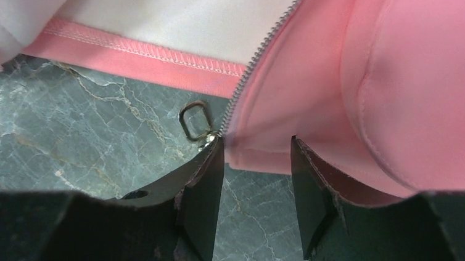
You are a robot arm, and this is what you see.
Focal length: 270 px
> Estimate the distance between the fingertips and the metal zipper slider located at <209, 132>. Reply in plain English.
30 millimeters away.
